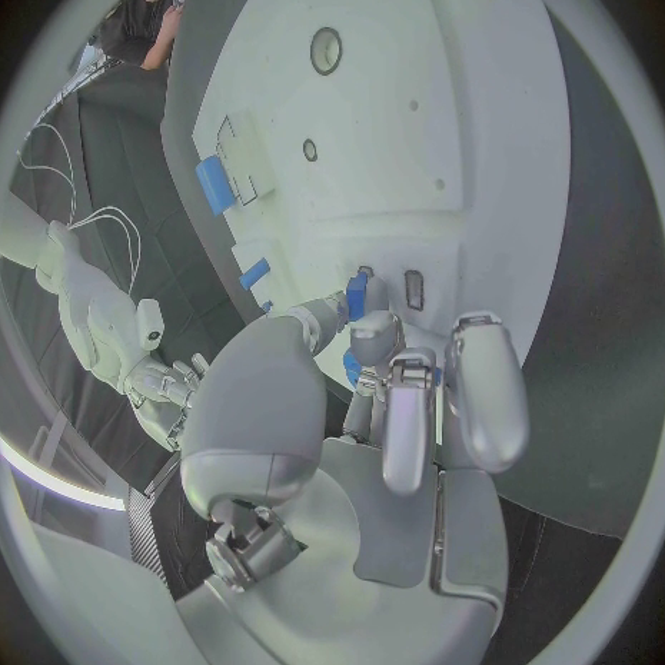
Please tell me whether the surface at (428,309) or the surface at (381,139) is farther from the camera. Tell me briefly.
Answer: the surface at (428,309)
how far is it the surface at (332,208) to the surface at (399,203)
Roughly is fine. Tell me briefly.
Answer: Close to 5cm.
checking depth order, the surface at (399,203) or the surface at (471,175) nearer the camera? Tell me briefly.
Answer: The surface at (471,175).
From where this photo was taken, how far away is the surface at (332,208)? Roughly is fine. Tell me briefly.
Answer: Somewhere near 12cm.
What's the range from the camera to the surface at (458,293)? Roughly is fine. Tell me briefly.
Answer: Estimated at 10cm.
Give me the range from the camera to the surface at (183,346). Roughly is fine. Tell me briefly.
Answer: Depth: 94cm.
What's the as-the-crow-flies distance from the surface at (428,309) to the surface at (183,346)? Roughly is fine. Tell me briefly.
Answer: Roughly 124cm in a straight line.
